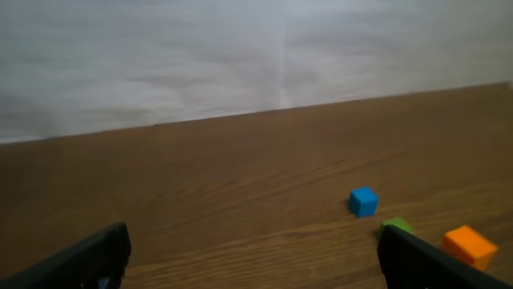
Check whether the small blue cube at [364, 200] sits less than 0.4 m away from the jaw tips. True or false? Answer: true
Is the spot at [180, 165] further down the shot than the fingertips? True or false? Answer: false
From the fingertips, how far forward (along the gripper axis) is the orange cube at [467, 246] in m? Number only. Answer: 0.121
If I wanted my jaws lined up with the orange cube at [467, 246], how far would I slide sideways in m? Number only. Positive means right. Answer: 0.201
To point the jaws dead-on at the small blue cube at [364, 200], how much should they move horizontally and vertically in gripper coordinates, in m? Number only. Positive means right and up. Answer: 0.134, -0.139
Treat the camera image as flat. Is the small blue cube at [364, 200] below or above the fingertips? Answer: above
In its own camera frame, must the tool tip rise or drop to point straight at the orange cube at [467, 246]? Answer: down
